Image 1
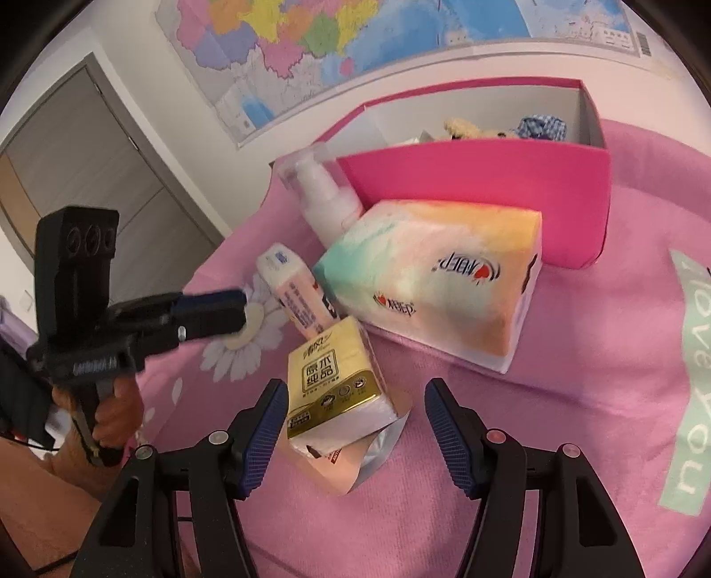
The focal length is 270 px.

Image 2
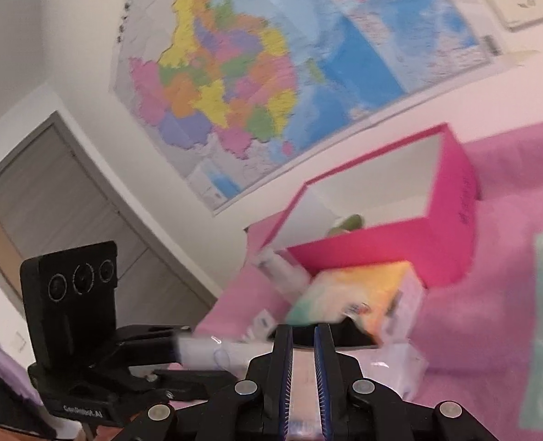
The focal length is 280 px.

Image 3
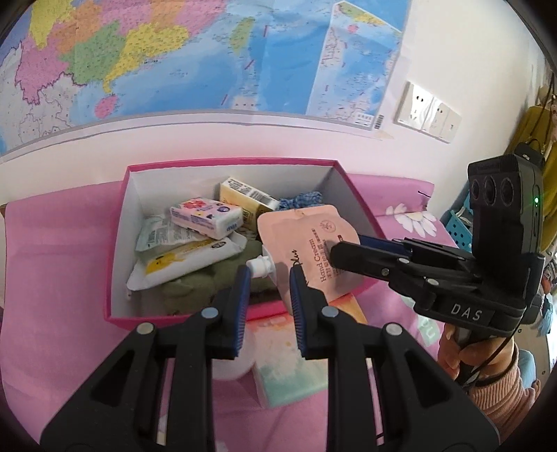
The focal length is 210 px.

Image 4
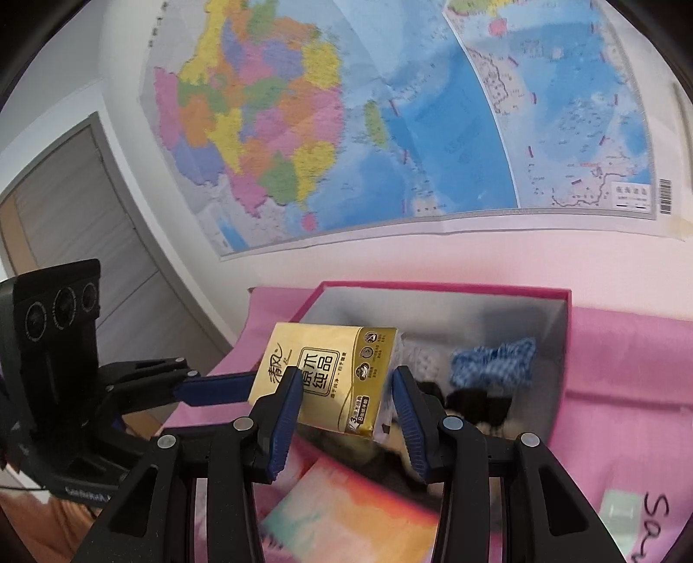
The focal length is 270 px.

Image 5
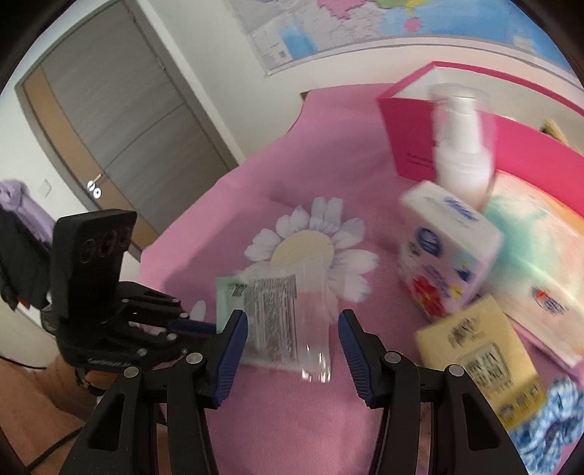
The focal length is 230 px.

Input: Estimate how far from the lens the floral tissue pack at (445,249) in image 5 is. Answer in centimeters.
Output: 8.2 cm.
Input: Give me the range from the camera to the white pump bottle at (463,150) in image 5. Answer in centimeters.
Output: 9.6 cm.
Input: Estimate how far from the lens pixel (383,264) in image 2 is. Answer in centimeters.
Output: 25.8 cm.
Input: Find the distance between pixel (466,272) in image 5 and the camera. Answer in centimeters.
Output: 7.4 cm.
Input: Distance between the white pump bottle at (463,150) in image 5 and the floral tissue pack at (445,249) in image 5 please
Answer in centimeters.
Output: 7.2 cm.
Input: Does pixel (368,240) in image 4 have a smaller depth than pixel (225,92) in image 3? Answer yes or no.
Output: No.
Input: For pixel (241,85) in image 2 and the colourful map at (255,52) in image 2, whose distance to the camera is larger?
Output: Pixel (241,85) in image 2.
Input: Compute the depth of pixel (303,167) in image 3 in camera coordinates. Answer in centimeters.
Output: 27.7 cm.
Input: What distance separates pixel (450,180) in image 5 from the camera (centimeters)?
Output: 11.5 cm.
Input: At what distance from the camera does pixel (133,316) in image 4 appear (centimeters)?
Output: 106.5 cm.
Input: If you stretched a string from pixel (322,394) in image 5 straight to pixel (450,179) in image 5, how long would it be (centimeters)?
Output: 16.2 cm.
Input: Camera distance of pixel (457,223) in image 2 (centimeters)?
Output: 22.5 cm.
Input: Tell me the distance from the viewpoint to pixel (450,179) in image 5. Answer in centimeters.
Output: 11.5 cm.
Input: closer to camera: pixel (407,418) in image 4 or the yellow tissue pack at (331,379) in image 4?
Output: Pixel (407,418) in image 4.
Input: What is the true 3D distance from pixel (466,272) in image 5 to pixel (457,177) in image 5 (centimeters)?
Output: 7.4 cm.
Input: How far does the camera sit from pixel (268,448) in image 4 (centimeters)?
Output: 6.6 cm.
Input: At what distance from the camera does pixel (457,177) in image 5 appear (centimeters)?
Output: 10.9 cm.
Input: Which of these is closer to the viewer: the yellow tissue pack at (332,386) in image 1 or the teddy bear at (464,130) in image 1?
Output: The yellow tissue pack.
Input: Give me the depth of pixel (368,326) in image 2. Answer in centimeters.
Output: 20.4 cm.
